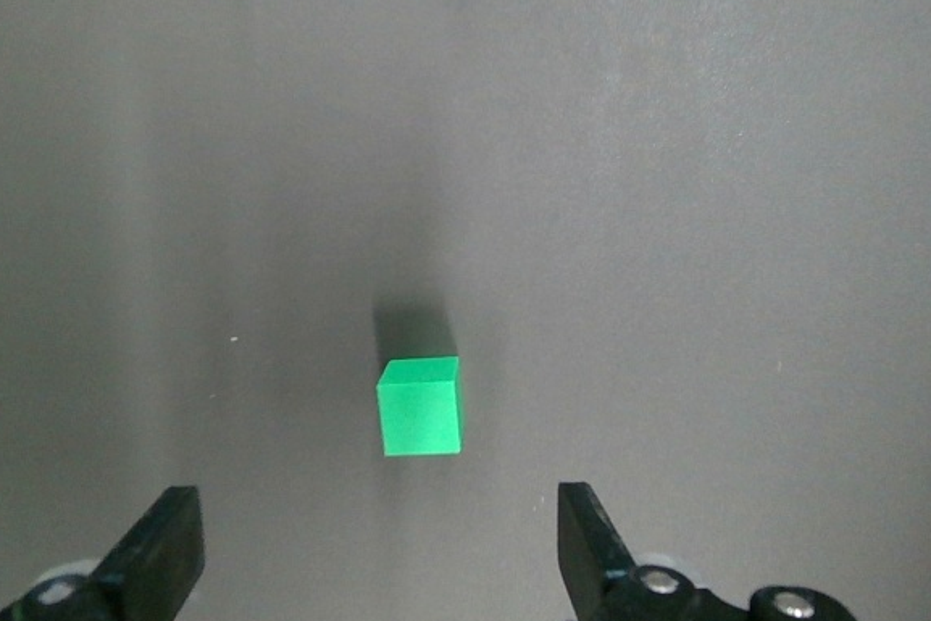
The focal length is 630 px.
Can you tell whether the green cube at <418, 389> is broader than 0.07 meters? no
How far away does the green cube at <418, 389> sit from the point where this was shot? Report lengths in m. Somewhere near 0.279 meters.
